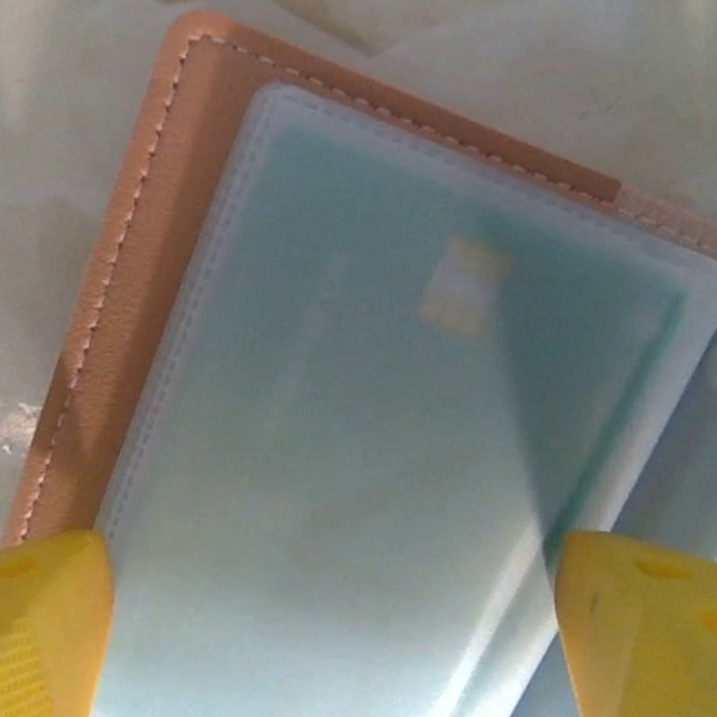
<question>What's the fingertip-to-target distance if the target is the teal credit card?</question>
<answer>About 30 mm straight-line.</answer>
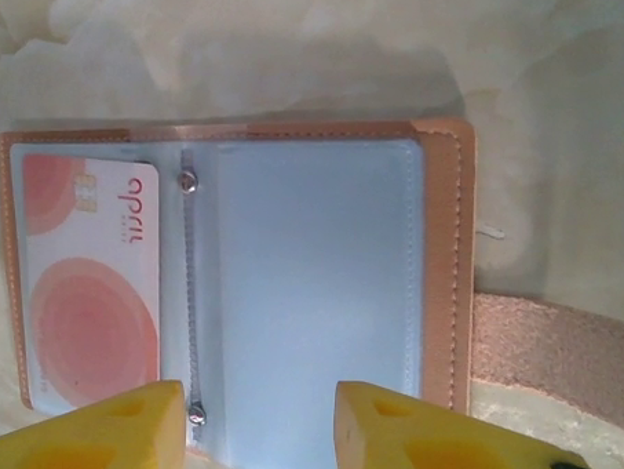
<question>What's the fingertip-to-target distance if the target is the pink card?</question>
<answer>About 96 mm straight-line.</answer>
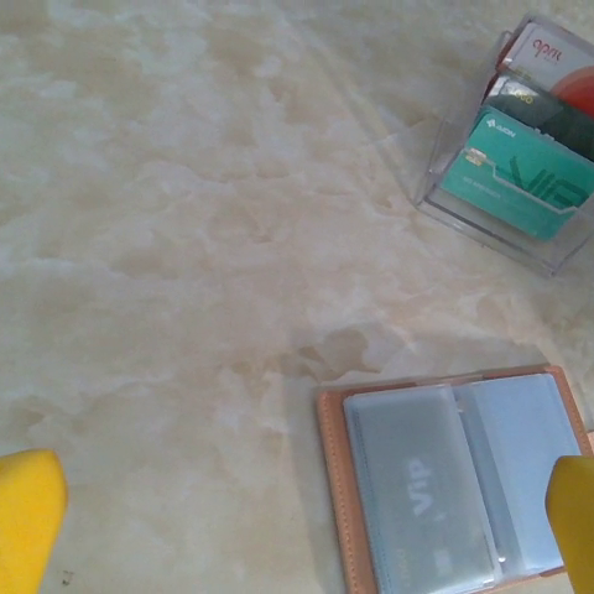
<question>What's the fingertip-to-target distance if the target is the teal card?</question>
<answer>About 272 mm straight-line.</answer>
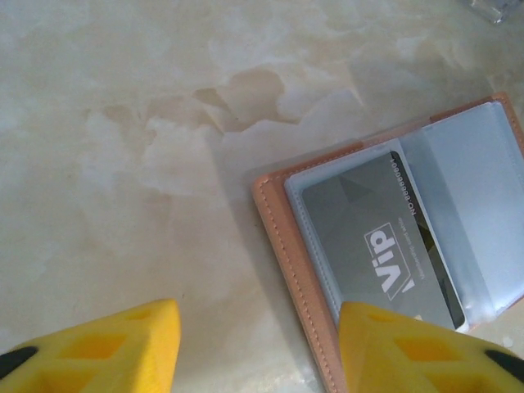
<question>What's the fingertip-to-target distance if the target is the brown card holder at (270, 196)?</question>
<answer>About 54 mm straight-line.</answer>
